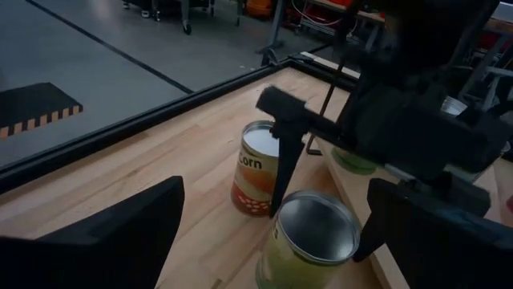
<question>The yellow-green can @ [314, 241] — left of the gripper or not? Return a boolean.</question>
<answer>False</answer>
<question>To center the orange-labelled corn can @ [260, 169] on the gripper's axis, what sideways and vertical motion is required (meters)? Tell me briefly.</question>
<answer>Shift 0.008 meters left and 0.062 meters down.</answer>
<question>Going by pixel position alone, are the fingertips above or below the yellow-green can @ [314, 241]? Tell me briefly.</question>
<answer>In the 2D image, the fingertips are above the yellow-green can @ [314, 241].</answer>
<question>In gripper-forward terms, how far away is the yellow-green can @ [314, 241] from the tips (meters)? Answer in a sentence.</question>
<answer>Only counting the approach direction, the yellow-green can @ [314, 241] is forward of the fingertip plane by 0.060 meters.</answer>
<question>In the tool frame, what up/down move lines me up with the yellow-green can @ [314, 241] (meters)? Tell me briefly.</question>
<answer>Go 0.076 meters down.</answer>
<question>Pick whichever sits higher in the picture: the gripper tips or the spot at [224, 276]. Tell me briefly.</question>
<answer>The gripper tips are higher in the picture.</answer>
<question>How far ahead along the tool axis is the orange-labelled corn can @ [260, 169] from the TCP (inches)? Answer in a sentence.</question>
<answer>The approach depth from the fingertips to the orange-labelled corn can @ [260, 169] is about 6.2 inches.</answer>
